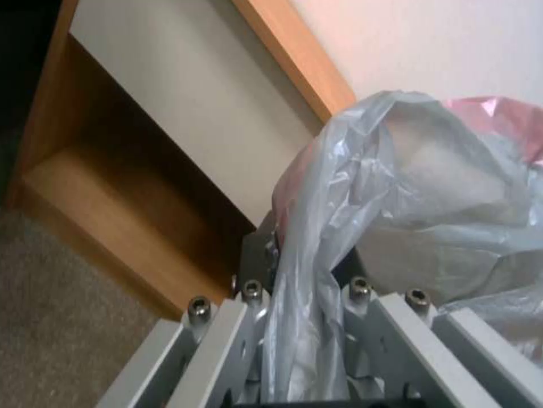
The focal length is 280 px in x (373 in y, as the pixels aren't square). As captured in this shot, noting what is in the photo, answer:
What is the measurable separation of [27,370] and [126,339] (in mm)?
130

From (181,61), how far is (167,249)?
0.31 meters

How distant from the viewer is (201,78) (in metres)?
0.32

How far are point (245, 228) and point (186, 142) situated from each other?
0.39 m

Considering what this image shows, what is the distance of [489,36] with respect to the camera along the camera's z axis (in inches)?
20.84

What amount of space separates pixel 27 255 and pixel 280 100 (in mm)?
426

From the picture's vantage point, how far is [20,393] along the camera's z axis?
354mm

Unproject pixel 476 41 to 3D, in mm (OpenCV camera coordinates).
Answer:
(401, -239, 536)

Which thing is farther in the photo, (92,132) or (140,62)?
(92,132)

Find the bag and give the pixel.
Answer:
(350, 227)

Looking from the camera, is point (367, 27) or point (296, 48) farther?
point (367, 27)

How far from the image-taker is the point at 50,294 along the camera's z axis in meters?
0.42

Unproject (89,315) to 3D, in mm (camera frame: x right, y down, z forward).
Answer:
(-297, 136, 444)

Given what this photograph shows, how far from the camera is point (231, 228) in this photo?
70.0cm

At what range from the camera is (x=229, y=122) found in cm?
33.6

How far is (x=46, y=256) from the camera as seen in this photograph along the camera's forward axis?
1.427 ft

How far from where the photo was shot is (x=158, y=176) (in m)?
0.60
